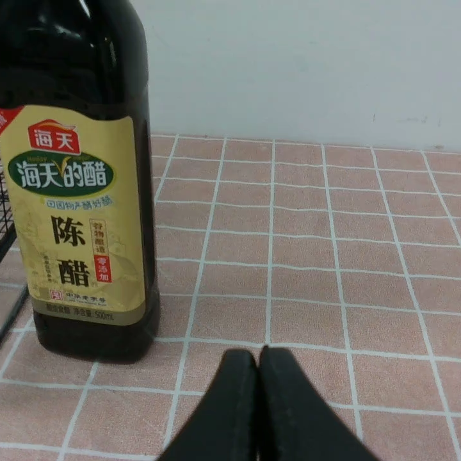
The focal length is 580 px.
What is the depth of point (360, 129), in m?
0.578
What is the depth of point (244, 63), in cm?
54.9
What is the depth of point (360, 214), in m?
0.473
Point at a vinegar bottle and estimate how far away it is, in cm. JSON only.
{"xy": [63, 47], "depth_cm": 21.6}
